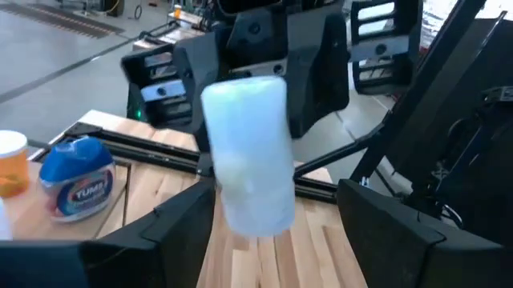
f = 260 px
Question: Suppose a cable pulls the white bottle at pixel (x=244, y=102) and the small orange bottle at pixel (x=14, y=180) toward the lens at the same speed. Does the small orange bottle at pixel (x=14, y=180) arrive first?
Answer: no

Question: If the goal is to get the small orange bottle at pixel (x=14, y=180) nearer the photo's vertical midline, should I tap its right or left side?
Answer: left

Question: Pulling a string tight with the small orange bottle at pixel (x=14, y=180) as the anchor and the white bottle at pixel (x=244, y=102) as the far end, which way does it stretch in the image, right or left?
Answer: right

